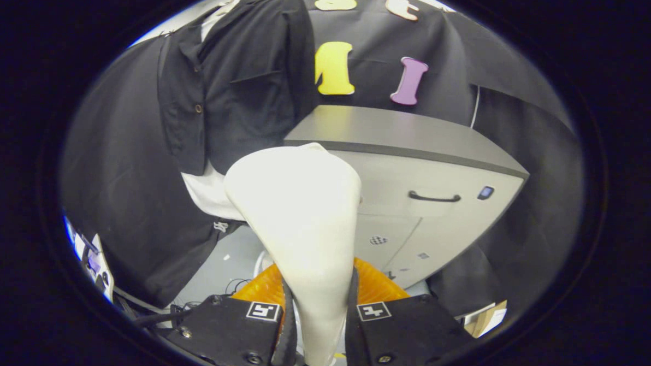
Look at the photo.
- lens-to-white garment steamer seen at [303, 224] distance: 11 cm.
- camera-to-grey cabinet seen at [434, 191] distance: 28 cm.
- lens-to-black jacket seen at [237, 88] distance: 26 cm.
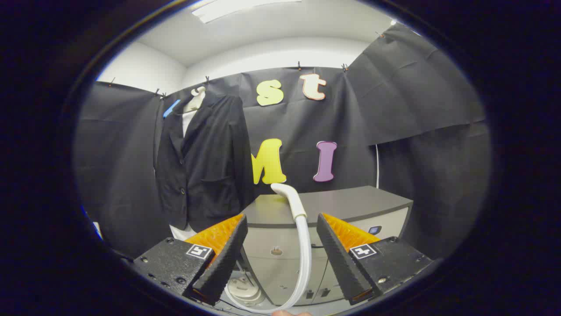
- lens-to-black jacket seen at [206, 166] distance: 42 cm.
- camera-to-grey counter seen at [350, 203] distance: 39 cm.
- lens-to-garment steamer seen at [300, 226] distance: 27 cm.
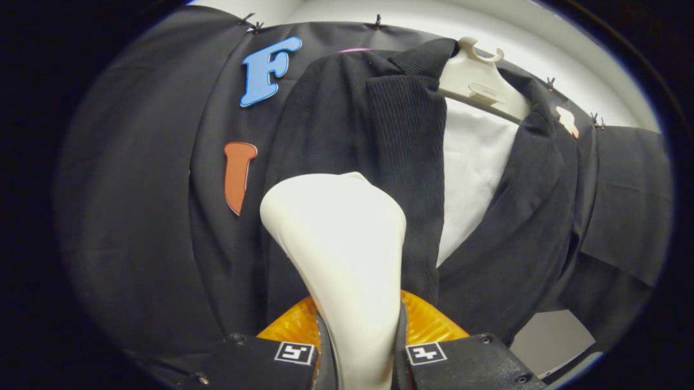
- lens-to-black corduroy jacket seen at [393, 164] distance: 15 cm.
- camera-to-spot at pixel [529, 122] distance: 14 cm.
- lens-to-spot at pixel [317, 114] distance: 17 cm.
